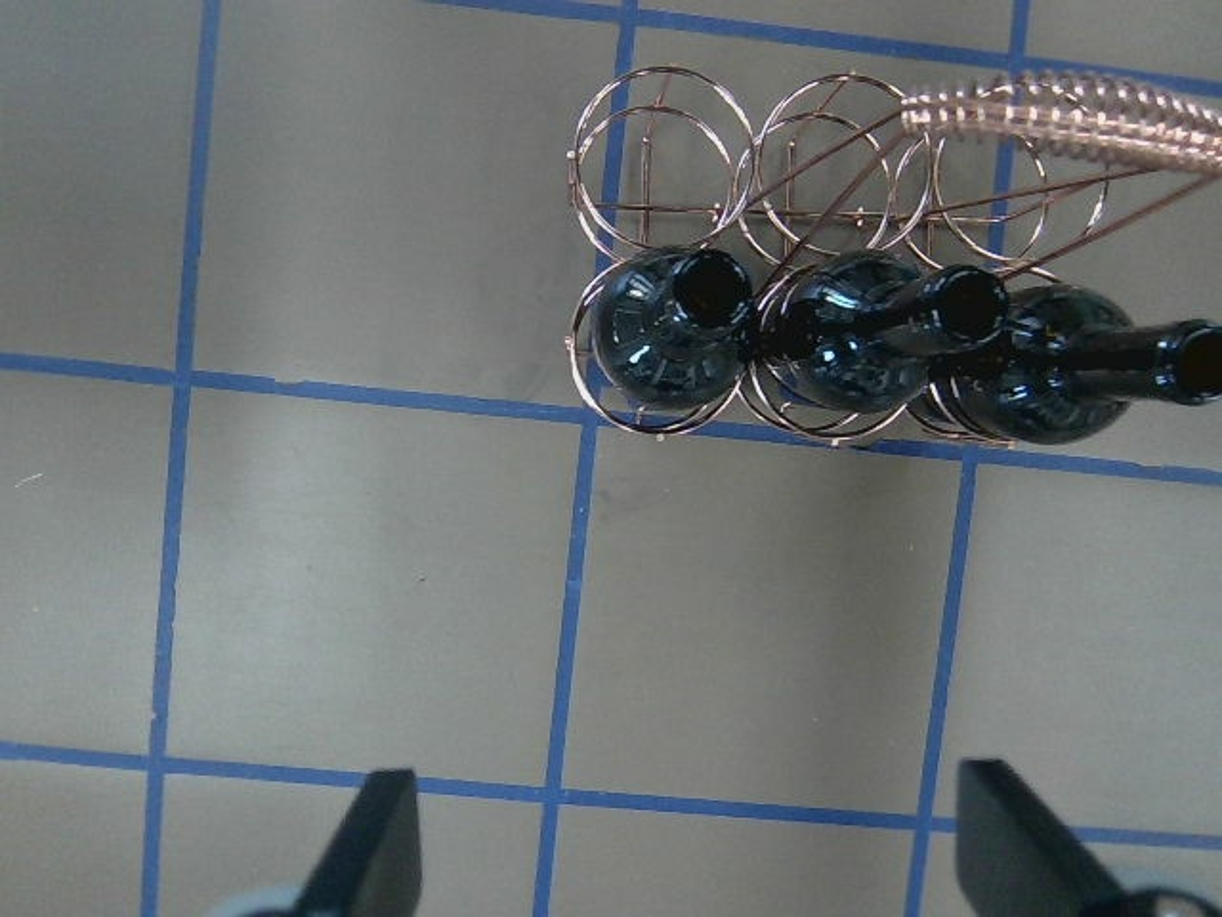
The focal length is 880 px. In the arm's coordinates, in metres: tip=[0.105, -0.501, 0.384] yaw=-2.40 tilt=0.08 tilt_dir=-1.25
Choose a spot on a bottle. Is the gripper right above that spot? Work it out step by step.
Bottle: at (673, 310)
Going straight down, the gripper lands at: (616, 542)
Gap right in the picture ≈ 0.012 m
Gap up in the picture ≈ 0.105 m
Picture right, in the arm's axes = (cos(yaw), sin(yaw)) = (cos(-2.40), sin(-2.40)) = (-0.737, -0.675)
Picture up, in the arm's axes = (-sin(yaw), cos(yaw)) = (0.675, -0.737)
Move = gap right × picture right + gap up × picture up = 0.012 × (-0.737, -0.675) + 0.105 × (0.675, -0.737) = (0.062, -0.085) m
New position = tip + move = (0.105, -0.501) + (0.062, -0.085) = (0.167, -0.586) m
Length of the move = √(0.062² + (-0.085)²) = 0.105 m
Lined up (within 0.02 m)? 0.105 ≥ 0.02, so no
